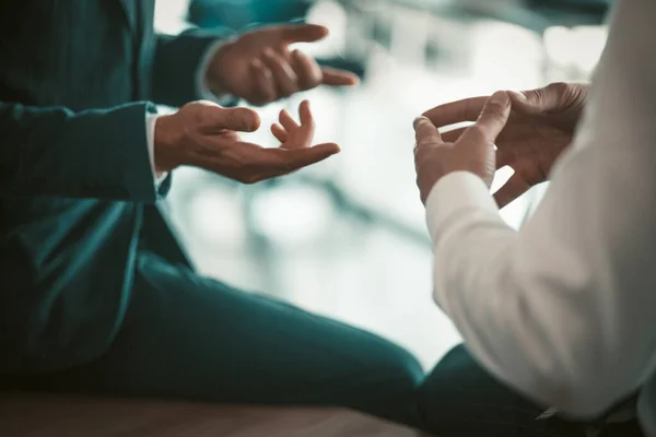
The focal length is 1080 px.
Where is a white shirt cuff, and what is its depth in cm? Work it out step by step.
Pixel: (456, 200)
Edge pixels: (426, 217), (484, 182)
Size in the image = √((484 − 426)² + (217 − 182)²) = 68 px
Real size ≈ 7.5 cm
Distance from the camera = focal length × real size / size in the image = 1080 × 7.5 / 68 = 119.1 cm
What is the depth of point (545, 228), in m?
1.092
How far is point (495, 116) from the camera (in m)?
1.290
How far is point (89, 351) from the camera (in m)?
1.618
